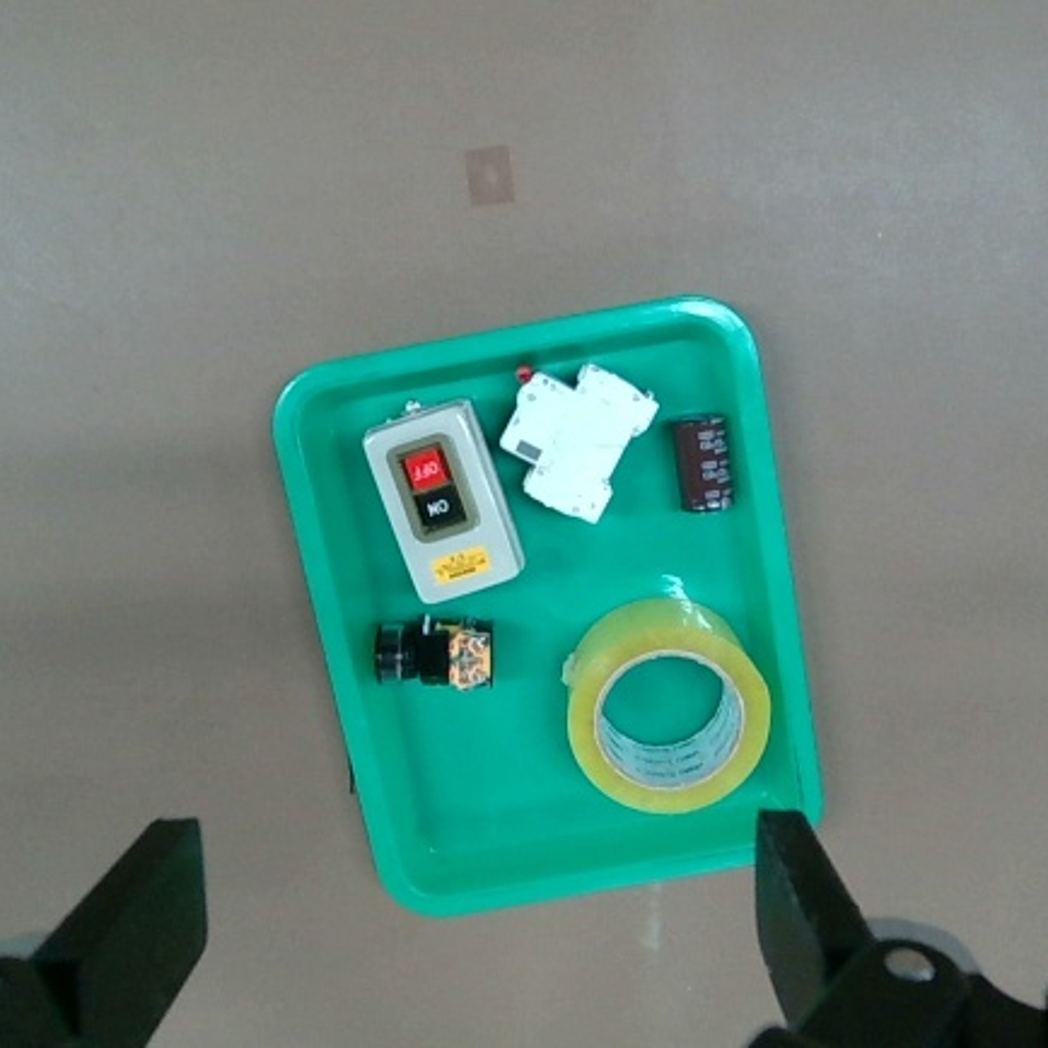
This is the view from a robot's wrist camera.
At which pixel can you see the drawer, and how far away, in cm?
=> I can't see the drawer here.
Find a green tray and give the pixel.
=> (488, 805)
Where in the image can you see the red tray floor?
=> This photo doesn't show any red tray floor.
